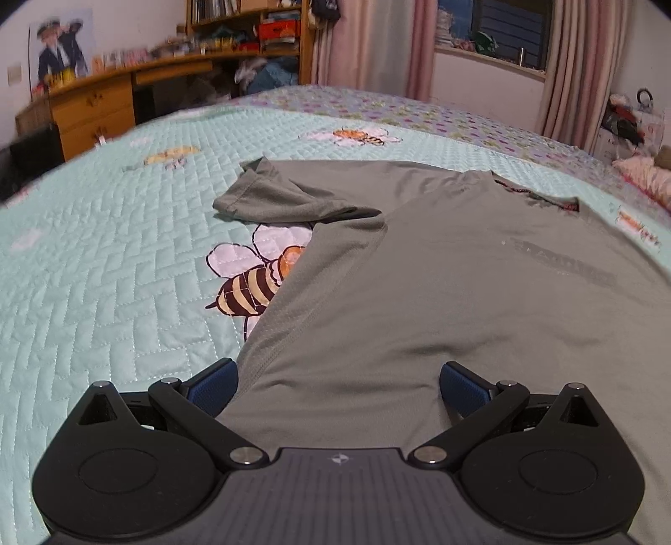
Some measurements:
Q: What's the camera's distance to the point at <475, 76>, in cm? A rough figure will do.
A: Roughly 165 cm.
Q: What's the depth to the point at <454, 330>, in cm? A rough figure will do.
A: Approximately 17 cm.
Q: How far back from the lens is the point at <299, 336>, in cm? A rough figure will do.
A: Looks like 16 cm.
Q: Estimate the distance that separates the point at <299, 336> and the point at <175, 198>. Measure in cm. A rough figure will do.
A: My estimate is 23 cm.
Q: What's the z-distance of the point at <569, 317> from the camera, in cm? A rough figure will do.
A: Roughly 19 cm from the viewpoint.
